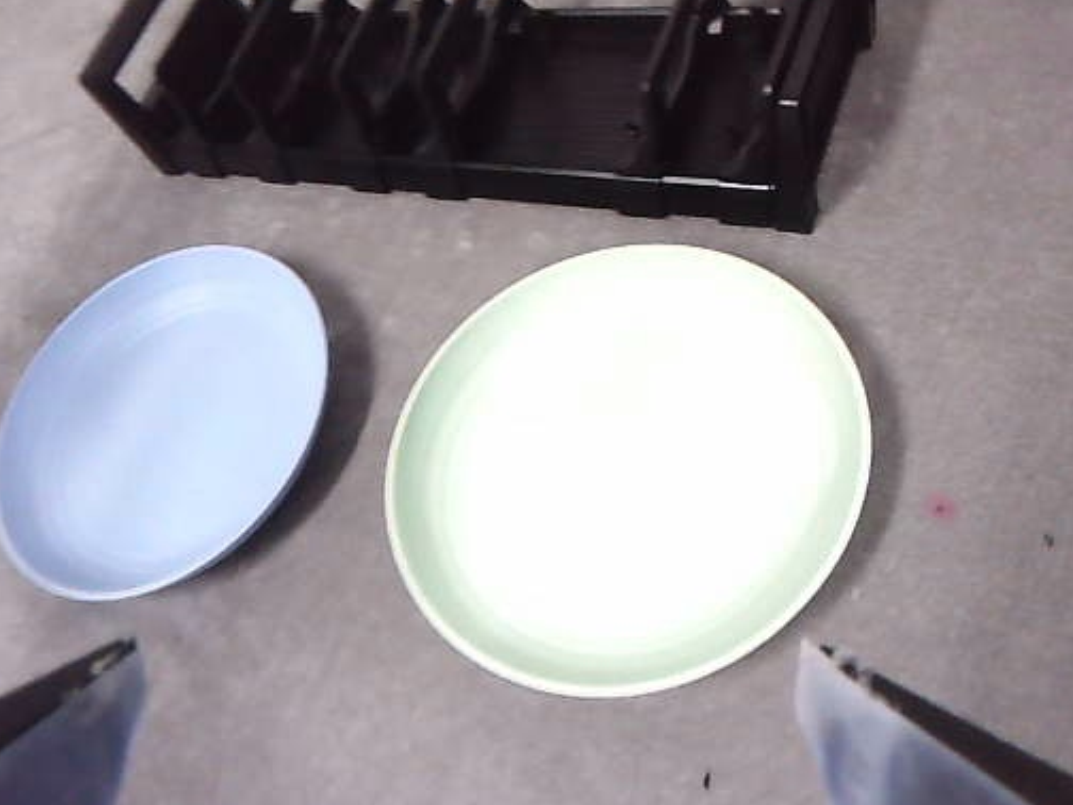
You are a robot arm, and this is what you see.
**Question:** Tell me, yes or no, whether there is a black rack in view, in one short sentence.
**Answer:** Yes, there is a black rack in view.

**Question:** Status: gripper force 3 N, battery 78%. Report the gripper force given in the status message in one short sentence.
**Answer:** The gripper force is 3 N.

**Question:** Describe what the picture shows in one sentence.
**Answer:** A light blue plate and a pale green plate lie on a grey surface in front of a black slotted rack, with the gripper's two fingers visible at the bottom corners.

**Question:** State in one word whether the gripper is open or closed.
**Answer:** Open

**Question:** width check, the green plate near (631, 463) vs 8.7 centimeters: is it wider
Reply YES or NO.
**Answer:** YES

